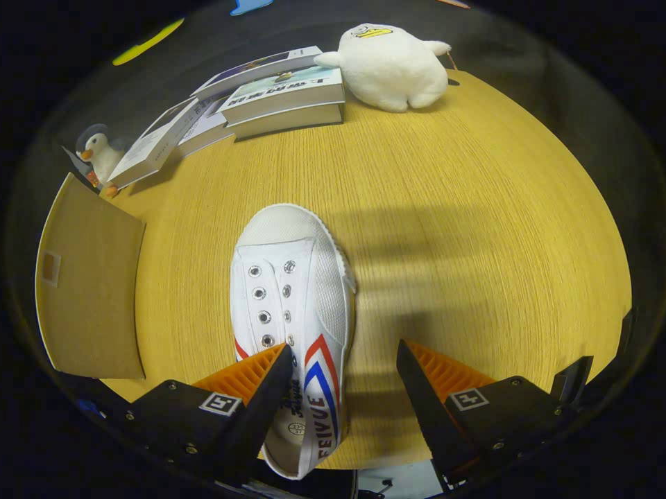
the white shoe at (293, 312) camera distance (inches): 5.2
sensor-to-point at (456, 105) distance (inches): 9.6
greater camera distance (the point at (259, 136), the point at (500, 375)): point at (259, 136)
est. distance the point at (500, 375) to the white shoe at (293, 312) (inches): 7.5
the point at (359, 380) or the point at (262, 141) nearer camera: point at (359, 380)
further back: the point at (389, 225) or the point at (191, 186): point at (191, 186)
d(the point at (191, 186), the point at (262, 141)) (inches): 5.0
